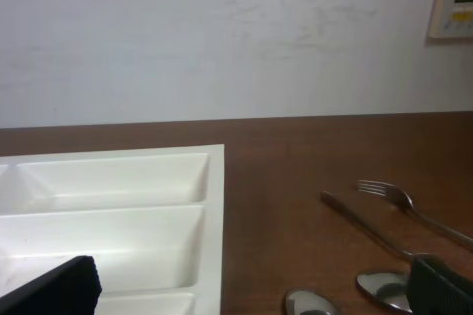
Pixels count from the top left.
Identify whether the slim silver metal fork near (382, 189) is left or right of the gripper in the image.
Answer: right
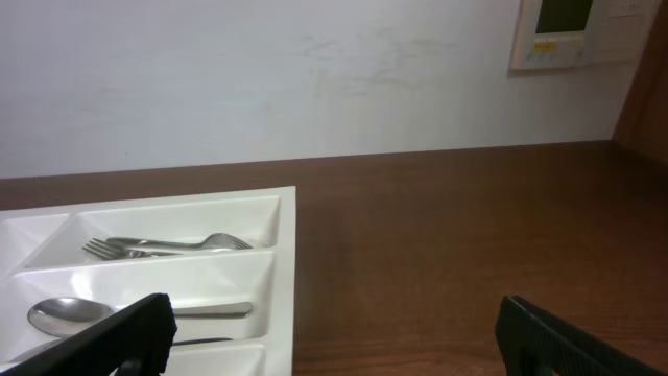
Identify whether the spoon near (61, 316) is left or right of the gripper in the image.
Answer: left
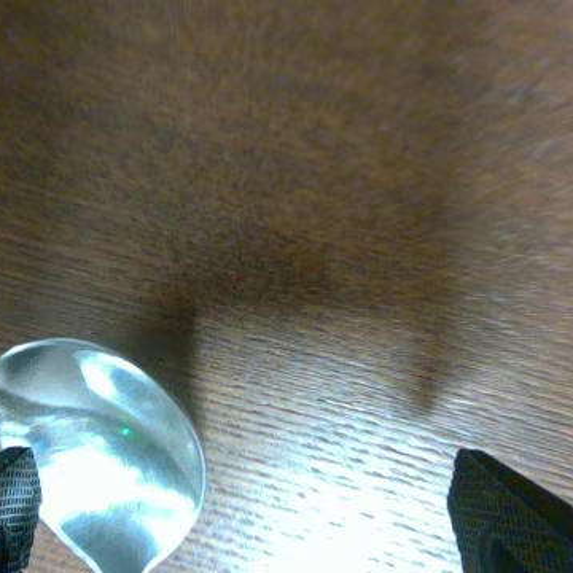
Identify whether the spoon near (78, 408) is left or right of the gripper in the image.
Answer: left
